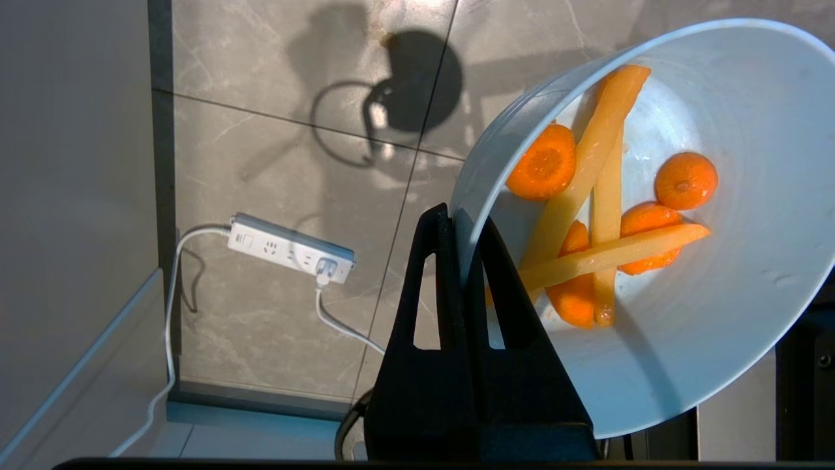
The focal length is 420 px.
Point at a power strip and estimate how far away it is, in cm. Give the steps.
Location: (262, 239)
Opposite edges: (231, 229), (351, 269)
Apparent span = √((351 − 231)² + (269 − 229)²) = 126 px
Actual span ≈ 21.4 cm
Depth = focal length × actual span / apparent span = 420 × 21.4 / 126 = 71.3 cm
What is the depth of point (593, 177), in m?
0.132
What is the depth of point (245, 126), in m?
0.652
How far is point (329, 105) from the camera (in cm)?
64.3
